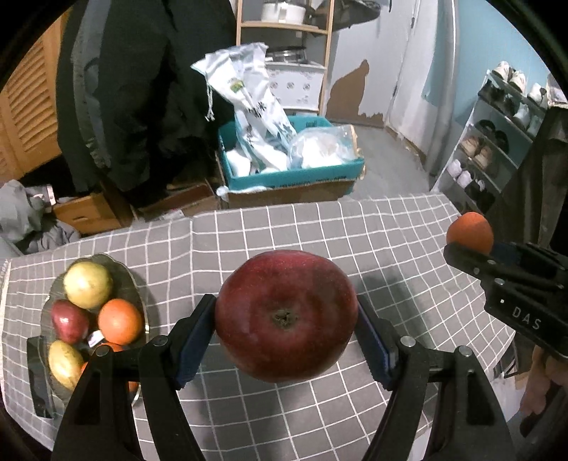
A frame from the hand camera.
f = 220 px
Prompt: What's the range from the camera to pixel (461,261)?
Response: around 11.9 centimetres

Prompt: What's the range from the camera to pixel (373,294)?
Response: around 30.1 centimetres

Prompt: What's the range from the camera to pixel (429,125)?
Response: around 121.5 centimetres

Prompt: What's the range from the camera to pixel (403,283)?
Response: around 31.5 centimetres

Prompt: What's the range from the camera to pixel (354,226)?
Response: around 35.6 centimetres

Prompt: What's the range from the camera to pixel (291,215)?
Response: around 34.3 centimetres

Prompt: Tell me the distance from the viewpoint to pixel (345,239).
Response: around 34.7 centimetres

